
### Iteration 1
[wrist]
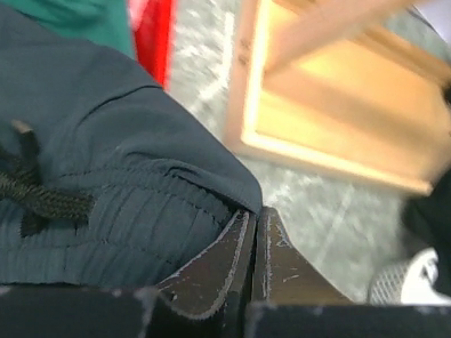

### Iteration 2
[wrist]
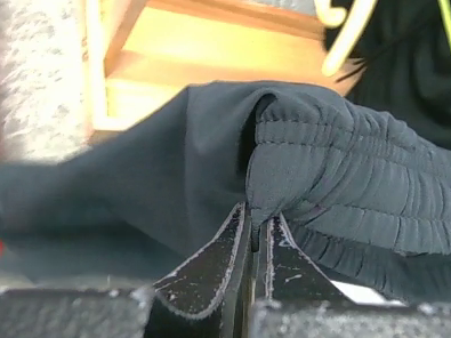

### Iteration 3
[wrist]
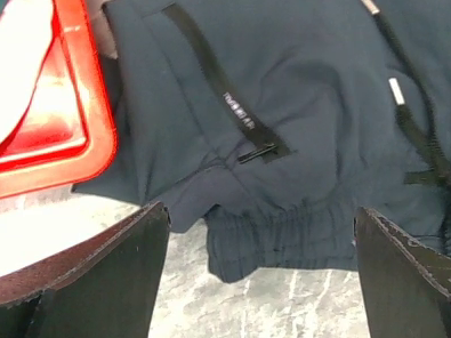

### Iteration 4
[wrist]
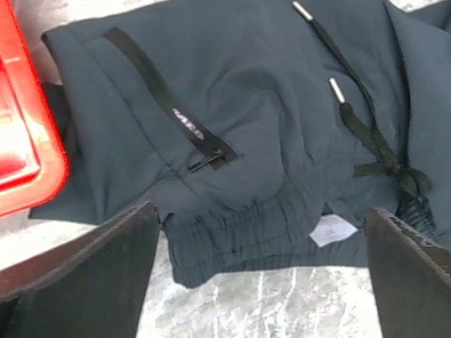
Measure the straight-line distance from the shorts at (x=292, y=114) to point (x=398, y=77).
Approximately 11.2 cm.
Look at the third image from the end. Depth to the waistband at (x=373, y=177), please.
I'd say 15.1 cm.
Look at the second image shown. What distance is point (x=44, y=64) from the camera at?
59.1 cm from the camera.
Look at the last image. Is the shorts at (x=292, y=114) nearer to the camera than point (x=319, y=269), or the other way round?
Looks like the shorts at (x=292, y=114).
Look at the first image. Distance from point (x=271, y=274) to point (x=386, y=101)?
About 67.3 cm.
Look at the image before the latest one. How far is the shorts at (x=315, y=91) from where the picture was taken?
Estimated at 27.7 cm.
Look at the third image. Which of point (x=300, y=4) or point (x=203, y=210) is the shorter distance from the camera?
Point (x=203, y=210), it seems.
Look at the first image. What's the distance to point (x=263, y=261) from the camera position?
The depth is 9.7 cm.
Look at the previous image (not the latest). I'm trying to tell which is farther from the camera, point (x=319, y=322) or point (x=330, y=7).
I think point (x=319, y=322).
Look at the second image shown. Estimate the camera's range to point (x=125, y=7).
About 48.6 cm.
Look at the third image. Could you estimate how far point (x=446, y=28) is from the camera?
It's about 30.7 cm away.
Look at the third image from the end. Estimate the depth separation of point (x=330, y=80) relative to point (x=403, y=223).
Around 65.3 cm deeper.
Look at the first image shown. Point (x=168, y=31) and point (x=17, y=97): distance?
Roughly 26.3 cm.
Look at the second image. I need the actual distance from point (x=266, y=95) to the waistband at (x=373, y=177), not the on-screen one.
I get 4.8 cm.
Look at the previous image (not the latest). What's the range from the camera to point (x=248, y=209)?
23.5 cm, roughly.
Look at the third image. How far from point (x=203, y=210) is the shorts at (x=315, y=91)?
Around 10.4 cm, point to point.
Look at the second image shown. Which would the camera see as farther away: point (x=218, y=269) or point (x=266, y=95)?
Point (x=266, y=95) is farther.
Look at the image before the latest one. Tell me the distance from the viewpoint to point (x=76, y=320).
About 8.8 cm from the camera.
